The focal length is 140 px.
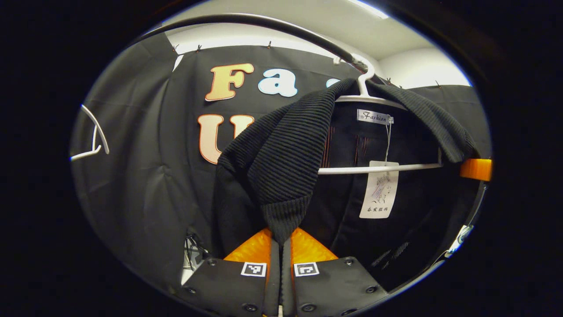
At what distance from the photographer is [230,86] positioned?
0.695m

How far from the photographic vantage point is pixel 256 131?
0.141 m

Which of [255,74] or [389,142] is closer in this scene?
[389,142]

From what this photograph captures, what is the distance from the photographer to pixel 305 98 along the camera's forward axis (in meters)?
0.125

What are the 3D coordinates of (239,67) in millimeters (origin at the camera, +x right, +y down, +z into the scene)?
(-273, -677, 691)

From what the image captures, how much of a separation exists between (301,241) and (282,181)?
0.198ft

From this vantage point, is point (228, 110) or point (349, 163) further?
point (228, 110)

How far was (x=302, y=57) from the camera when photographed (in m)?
0.767

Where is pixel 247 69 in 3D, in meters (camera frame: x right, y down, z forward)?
(-0.213, -0.651, 0.702)

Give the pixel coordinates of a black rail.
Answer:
(263, 22)

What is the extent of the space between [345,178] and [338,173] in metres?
0.016

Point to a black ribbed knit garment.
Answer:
(281, 158)

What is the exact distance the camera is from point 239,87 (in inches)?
27.66

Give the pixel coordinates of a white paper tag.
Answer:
(379, 189)

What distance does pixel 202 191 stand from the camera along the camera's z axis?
0.745 metres

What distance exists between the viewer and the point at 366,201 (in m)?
0.136

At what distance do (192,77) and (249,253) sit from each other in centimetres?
107.4

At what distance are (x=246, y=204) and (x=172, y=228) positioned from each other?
33.60 inches

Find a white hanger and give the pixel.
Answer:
(374, 168)

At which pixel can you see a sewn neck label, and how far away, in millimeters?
[374, 117], 129 millimeters

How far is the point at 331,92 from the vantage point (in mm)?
116

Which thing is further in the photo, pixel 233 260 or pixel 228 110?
pixel 228 110
